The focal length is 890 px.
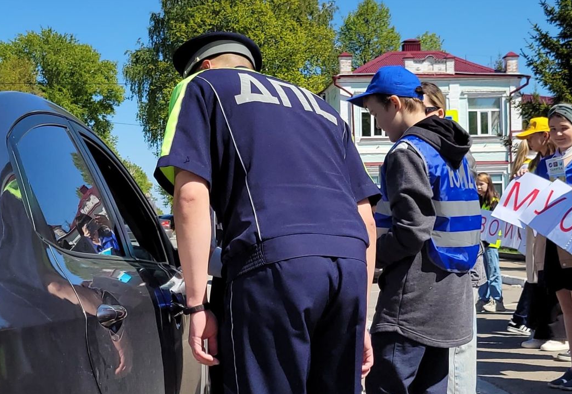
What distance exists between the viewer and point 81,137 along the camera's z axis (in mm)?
3103

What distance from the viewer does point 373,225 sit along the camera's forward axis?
3.02 m

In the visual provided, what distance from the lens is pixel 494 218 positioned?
8051 mm

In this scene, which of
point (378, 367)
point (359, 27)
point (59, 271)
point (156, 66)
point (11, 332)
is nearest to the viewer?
point (11, 332)

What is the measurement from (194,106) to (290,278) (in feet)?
1.94

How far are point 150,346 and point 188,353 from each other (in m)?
0.63

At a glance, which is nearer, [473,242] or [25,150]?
[25,150]

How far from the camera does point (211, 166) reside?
8.72ft

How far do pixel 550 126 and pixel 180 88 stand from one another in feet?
15.9

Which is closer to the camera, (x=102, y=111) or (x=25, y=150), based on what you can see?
(x=25, y=150)

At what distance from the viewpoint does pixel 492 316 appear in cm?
1179

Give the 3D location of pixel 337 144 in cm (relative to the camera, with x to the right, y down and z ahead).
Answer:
(16, -17, 287)

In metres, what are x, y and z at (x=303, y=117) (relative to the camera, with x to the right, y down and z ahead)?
(0.05, -0.24, 2.76)

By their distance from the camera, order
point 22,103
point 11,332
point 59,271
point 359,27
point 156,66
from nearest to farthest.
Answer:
point 11,332, point 59,271, point 22,103, point 156,66, point 359,27

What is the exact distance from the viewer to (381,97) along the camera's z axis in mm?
4047

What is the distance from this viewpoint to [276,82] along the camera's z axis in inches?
114

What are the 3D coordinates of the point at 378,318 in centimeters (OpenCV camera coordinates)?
(39, 51, 378)

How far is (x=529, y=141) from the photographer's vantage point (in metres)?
9.30

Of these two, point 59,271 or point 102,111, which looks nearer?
point 59,271

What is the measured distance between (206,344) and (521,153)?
7.42 meters

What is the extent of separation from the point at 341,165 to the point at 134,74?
170 ft

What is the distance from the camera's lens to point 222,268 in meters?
2.73

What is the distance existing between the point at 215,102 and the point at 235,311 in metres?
0.62
